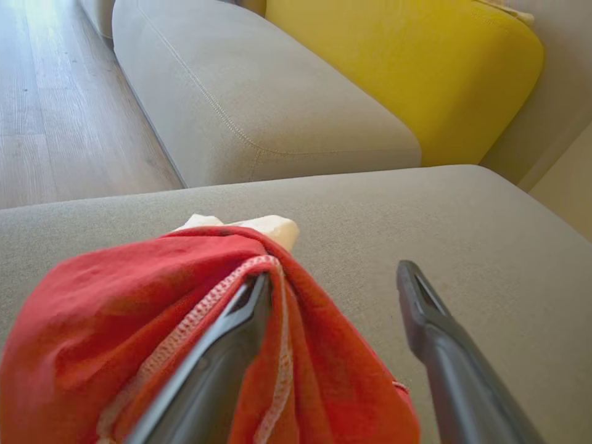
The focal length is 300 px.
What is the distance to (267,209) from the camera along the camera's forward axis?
1.262 feet

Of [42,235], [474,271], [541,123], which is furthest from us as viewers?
[541,123]

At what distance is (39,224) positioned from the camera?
1.011ft

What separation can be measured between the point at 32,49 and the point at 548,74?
185.7 centimetres

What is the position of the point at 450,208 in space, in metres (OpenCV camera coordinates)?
(0.266, -0.023, 0.496)

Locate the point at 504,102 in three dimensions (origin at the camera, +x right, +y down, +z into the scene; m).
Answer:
(0.571, -0.329, 0.769)

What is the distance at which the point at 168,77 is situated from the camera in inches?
30.96

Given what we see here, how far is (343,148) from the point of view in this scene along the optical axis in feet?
2.090

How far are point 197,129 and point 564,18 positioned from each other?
995mm

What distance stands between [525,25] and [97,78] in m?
1.471

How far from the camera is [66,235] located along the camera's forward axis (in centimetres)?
30.2

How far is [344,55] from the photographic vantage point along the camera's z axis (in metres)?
1.007

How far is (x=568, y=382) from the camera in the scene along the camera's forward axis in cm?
29.3

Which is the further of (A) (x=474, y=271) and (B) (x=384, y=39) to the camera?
(B) (x=384, y=39)

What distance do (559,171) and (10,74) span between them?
6.487 ft

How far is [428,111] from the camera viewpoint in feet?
2.594

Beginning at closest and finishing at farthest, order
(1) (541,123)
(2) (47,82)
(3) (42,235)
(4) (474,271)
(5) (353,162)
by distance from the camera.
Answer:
(3) (42,235), (4) (474,271), (5) (353,162), (1) (541,123), (2) (47,82)

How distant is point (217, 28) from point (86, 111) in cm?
54.2

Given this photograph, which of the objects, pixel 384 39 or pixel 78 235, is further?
pixel 384 39

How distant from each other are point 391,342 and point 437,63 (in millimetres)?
768

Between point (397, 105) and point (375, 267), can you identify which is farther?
point (397, 105)

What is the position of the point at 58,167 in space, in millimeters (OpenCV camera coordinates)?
(-628, -145, 874)

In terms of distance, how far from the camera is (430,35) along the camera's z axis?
765 mm
